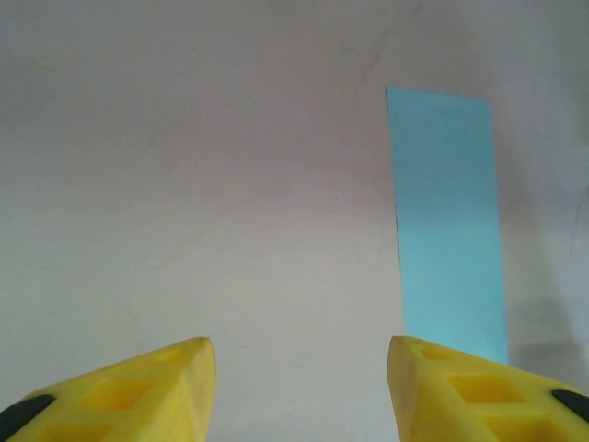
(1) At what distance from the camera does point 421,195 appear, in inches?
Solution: Roughly 9.4 inches.
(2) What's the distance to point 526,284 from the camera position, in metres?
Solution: Roughly 0.297 metres.
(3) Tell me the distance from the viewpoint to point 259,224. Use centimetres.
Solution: Roughly 18.0 centimetres.
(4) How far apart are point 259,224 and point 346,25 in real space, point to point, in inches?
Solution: Roughly 5.3 inches.
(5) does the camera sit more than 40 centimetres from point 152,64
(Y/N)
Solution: N.
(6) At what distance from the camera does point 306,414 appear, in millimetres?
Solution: Roughly 186 millimetres.
